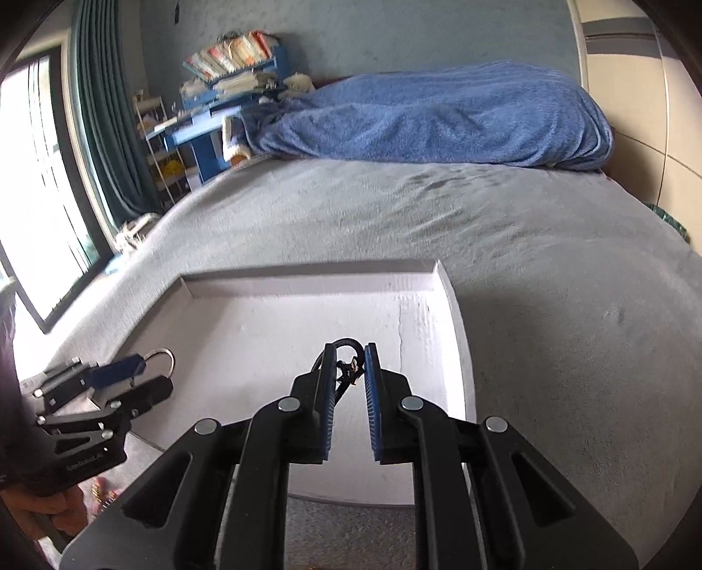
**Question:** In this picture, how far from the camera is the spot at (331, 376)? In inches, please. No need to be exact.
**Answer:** About 4 inches.

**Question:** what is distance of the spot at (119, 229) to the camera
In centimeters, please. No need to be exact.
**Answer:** About 132 centimeters.

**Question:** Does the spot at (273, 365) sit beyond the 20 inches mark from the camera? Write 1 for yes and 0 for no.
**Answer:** 0

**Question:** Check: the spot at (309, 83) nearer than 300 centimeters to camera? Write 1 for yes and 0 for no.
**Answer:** 1

